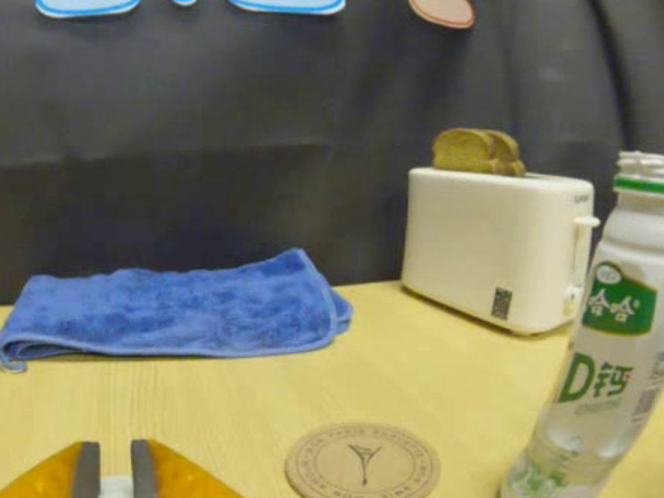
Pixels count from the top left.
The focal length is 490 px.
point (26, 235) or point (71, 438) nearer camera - point (71, 438)
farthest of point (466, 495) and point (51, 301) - point (51, 301)
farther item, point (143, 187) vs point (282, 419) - point (143, 187)
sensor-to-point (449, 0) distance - 66.8cm
